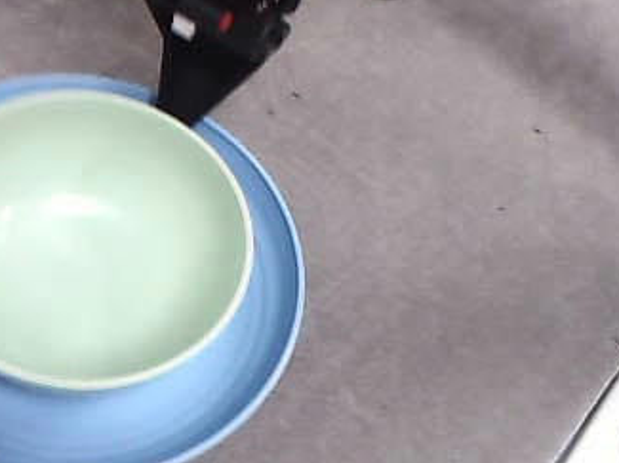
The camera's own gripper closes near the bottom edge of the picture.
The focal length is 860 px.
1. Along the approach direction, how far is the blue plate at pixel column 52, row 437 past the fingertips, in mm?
217 mm
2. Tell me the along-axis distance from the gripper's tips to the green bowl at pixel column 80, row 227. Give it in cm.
30.1 cm
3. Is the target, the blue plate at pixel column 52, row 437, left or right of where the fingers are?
left
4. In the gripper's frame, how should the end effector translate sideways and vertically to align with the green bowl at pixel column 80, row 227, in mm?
left by 115 mm, then down by 76 mm
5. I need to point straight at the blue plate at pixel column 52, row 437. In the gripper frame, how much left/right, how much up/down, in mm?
left by 113 mm, then down by 142 mm
